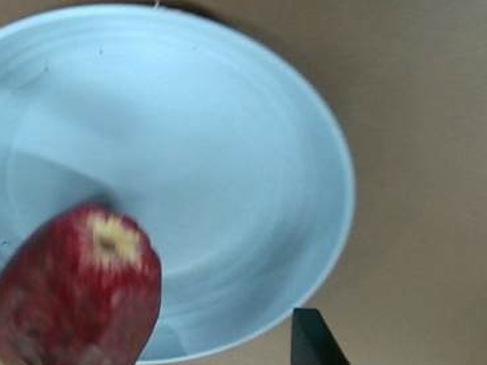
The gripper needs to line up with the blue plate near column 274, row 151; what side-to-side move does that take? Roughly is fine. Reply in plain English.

6 cm to the right to line up with the blue plate.

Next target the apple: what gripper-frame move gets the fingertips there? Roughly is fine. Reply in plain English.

3 cm to the left, 0 cm up and 3 cm forward to get there.

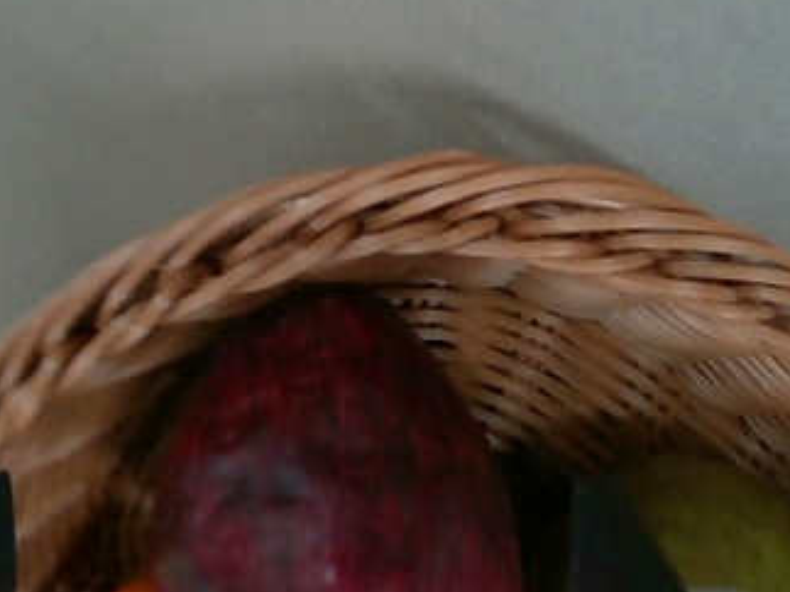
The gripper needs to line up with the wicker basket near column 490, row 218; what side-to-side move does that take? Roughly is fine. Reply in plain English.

3 cm to the right to line up with the wicker basket.

